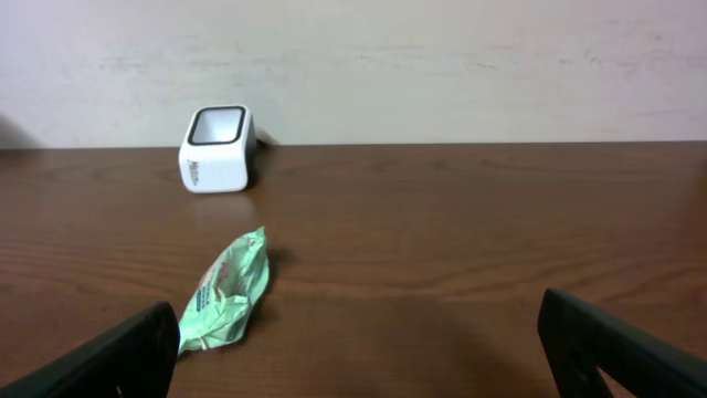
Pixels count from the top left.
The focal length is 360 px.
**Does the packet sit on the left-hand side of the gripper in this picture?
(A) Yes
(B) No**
A

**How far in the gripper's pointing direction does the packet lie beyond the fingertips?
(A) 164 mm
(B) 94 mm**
A

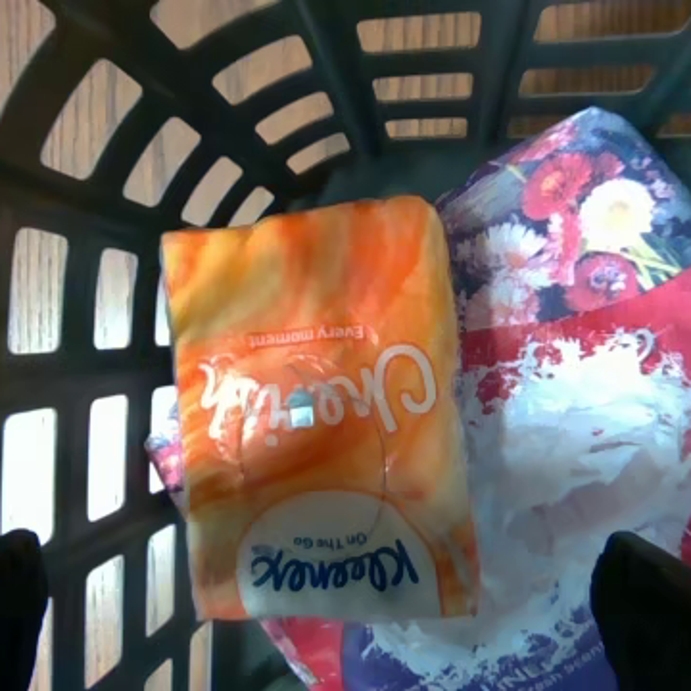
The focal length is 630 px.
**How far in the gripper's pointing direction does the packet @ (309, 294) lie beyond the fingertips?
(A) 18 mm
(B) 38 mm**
B

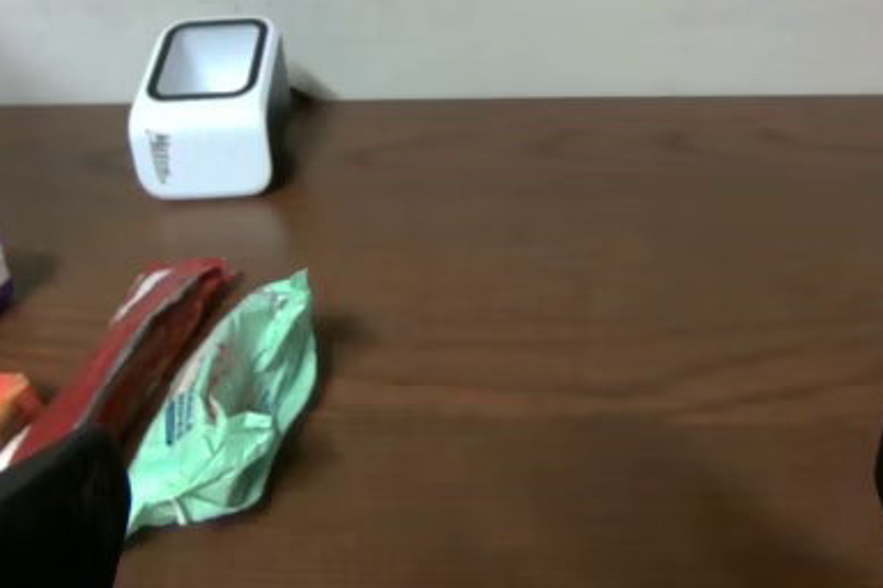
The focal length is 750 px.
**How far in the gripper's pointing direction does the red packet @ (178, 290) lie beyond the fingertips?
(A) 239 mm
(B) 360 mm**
A

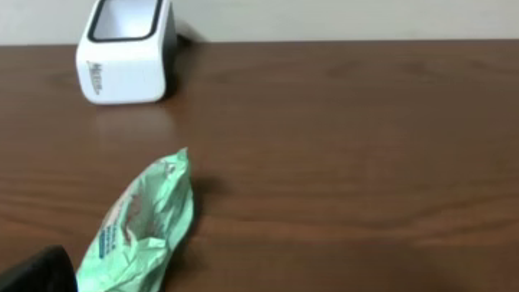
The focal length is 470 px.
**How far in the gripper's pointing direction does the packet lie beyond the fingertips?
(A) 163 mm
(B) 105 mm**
A

